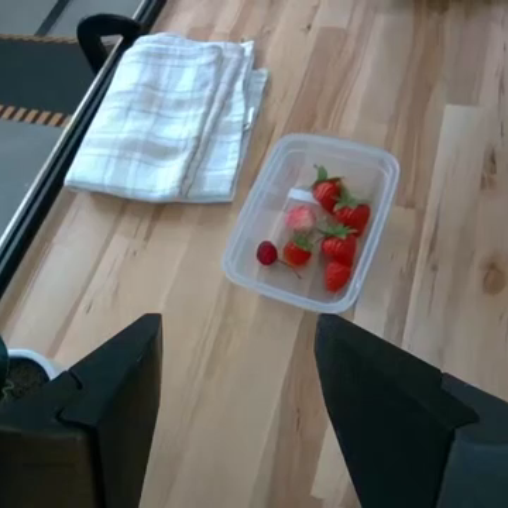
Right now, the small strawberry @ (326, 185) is 37 centimeters from the gripper tips.
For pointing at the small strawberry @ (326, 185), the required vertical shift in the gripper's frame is down.
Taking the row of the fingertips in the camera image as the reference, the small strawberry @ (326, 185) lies above it.
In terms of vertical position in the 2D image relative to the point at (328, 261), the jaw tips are further down.
